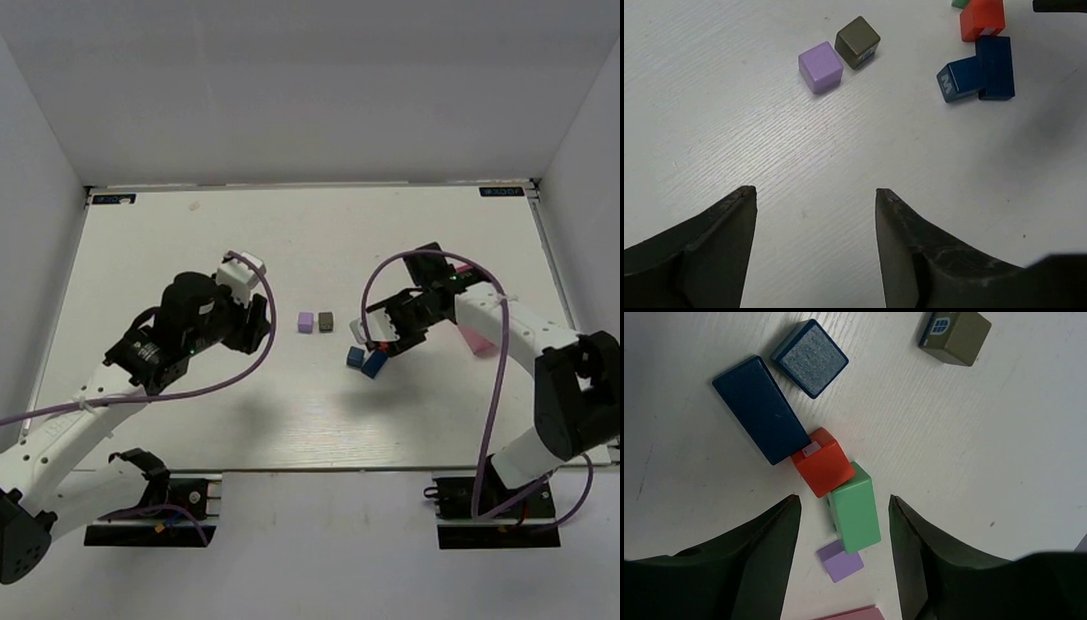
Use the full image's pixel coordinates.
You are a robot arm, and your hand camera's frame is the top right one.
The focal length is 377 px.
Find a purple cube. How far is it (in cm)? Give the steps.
Position in the image: (819, 68)
Opposite edges: (803, 78), (840, 59)
Apparent size = √((840 - 803)² + (78 - 59)²) = 42 px
Actual size ≈ 3.8 cm
Distance = focal length · actual size / apparent size = 377 · 3.8 / 42 = 34.1 cm
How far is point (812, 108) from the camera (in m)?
0.35
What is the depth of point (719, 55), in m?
0.35
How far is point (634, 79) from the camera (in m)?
0.34
